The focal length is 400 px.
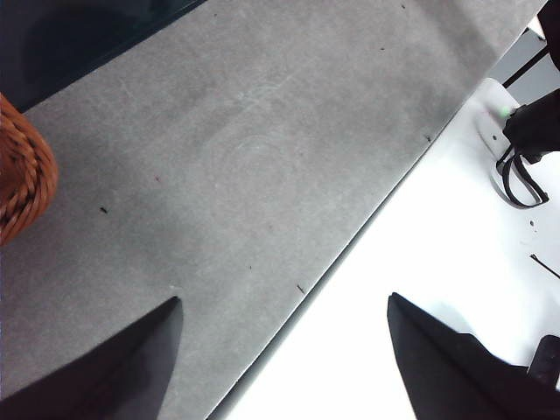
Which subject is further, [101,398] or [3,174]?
[3,174]

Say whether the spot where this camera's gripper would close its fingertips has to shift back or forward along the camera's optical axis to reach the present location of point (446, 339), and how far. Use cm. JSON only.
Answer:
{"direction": "back", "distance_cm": 3.4}

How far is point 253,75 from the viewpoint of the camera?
35.4 centimetres

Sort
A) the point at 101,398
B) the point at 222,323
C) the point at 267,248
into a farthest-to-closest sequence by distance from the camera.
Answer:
1. the point at 267,248
2. the point at 222,323
3. the point at 101,398

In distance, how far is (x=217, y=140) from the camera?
1.062 ft

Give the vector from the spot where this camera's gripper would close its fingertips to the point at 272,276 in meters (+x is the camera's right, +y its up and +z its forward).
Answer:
(-0.012, -0.022, 0.189)

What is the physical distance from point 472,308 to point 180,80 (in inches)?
13.27

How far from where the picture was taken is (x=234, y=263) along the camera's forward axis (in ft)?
0.99

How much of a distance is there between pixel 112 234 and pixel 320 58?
0.25 metres

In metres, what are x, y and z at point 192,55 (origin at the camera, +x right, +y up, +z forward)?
(-0.079, 0.130, 0.334)

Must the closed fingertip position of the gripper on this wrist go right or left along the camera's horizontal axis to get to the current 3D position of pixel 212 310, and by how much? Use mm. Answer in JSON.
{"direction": "left", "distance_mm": 55}

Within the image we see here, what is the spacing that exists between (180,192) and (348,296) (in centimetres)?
16.1

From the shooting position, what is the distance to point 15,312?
241mm

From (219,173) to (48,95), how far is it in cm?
13.0

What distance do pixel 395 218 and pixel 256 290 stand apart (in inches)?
6.13

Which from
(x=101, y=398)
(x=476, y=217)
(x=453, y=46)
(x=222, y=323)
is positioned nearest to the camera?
(x=101, y=398)

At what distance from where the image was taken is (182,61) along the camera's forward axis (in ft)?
1.08

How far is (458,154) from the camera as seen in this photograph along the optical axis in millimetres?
432

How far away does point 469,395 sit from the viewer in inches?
3.00

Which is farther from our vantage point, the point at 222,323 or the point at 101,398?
the point at 222,323

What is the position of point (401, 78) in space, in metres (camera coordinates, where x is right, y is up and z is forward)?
(0.123, 0.142, 0.428)

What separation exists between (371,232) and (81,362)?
0.30 meters

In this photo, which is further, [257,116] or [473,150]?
[473,150]

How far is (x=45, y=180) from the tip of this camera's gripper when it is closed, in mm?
162

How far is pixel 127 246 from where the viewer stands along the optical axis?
0.28 meters

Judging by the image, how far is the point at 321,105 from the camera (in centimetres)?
37.6

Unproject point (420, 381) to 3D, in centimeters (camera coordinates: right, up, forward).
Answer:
(3.3, -4.2, 9.8)
